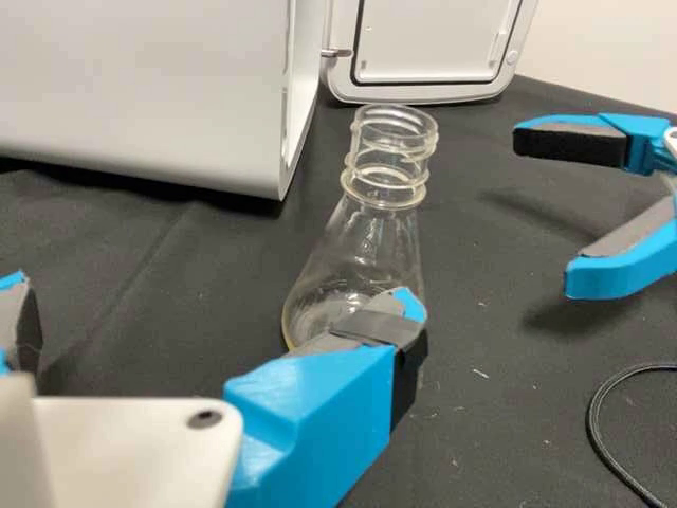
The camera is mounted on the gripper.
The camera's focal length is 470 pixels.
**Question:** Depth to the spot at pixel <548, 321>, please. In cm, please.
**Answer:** About 31.0 cm.

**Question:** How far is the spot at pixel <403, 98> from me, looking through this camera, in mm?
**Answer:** About 587 mm.

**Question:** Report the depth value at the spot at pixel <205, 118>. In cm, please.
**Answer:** About 30.8 cm.

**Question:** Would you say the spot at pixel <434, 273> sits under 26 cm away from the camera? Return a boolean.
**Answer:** False

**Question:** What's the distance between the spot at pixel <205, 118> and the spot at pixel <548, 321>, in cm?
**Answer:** About 26.0 cm.

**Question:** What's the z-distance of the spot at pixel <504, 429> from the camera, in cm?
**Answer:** About 24.1 cm.

